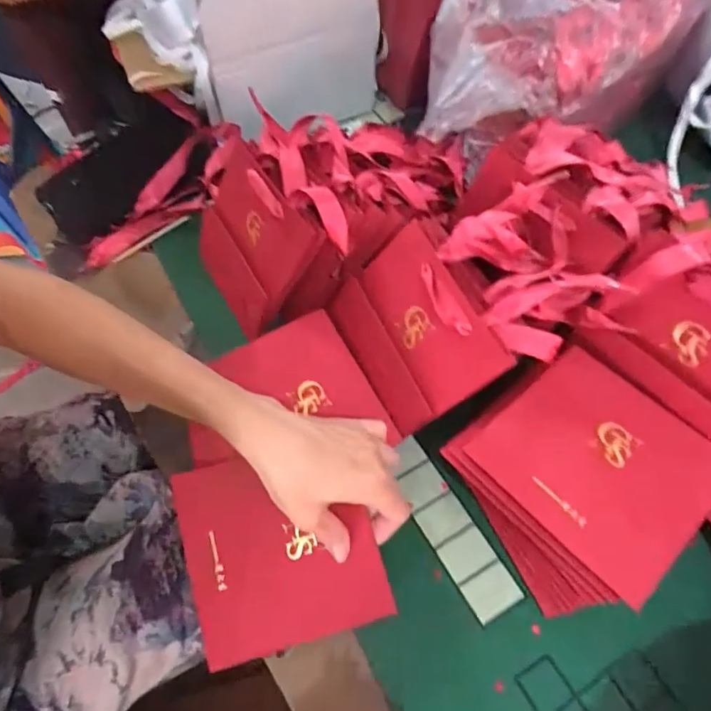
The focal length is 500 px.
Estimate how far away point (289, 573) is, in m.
0.367
